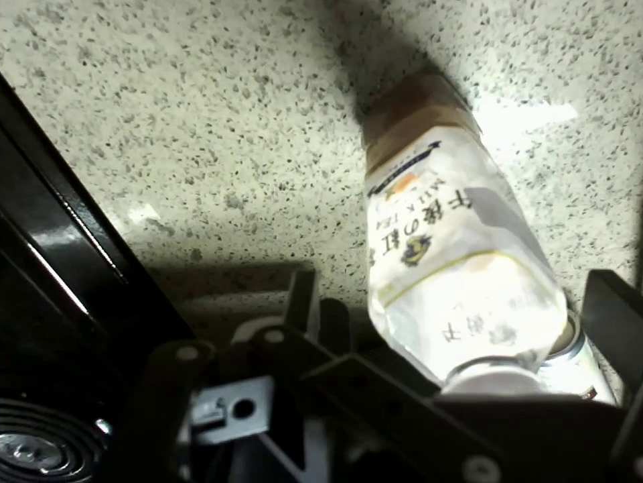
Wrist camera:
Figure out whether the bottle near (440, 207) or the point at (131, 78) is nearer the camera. bottle near (440, 207)
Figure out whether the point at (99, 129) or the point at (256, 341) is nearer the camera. point at (256, 341)
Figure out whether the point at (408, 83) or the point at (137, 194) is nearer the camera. point at (408, 83)
